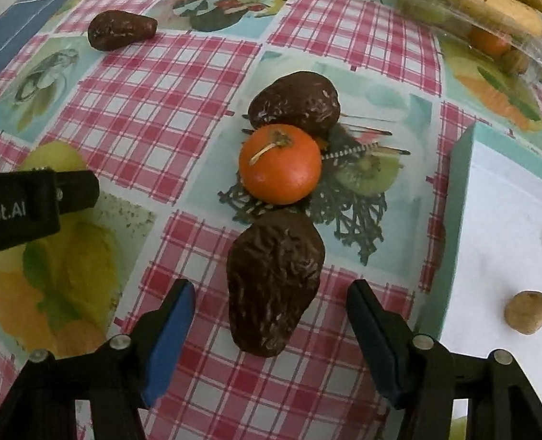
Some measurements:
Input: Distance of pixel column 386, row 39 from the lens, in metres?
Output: I'd say 0.178 m.
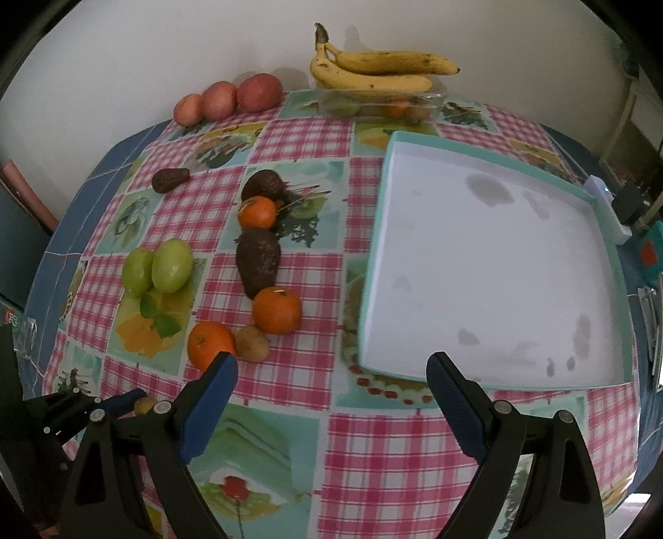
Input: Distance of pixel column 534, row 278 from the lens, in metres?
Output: I'd say 0.179 m.
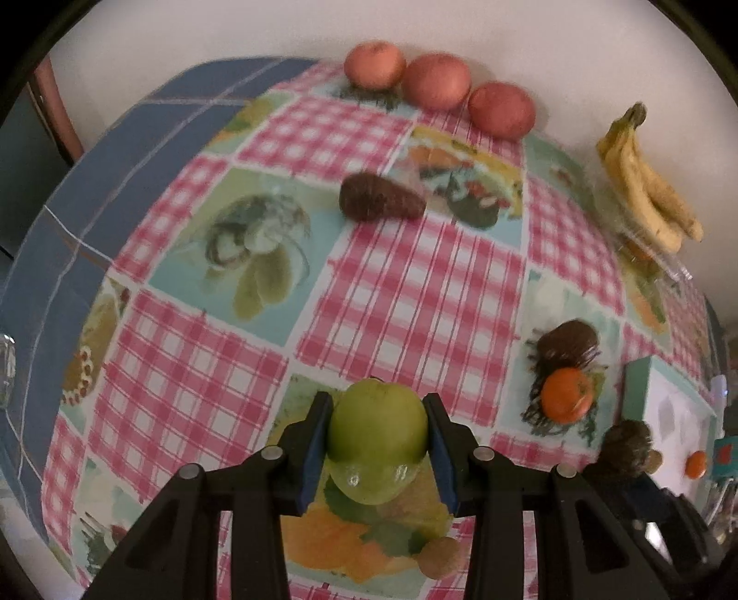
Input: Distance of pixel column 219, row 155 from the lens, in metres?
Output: I'd say 0.187 m.
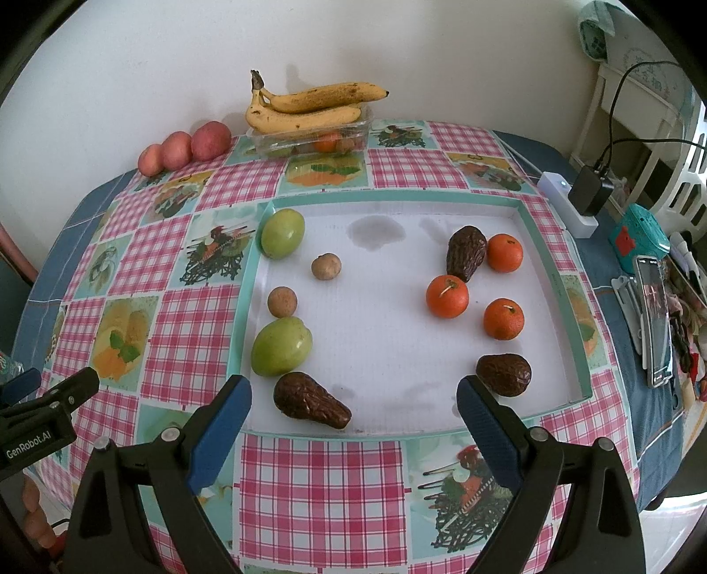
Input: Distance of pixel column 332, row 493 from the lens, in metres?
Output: I'd say 0.159 m.
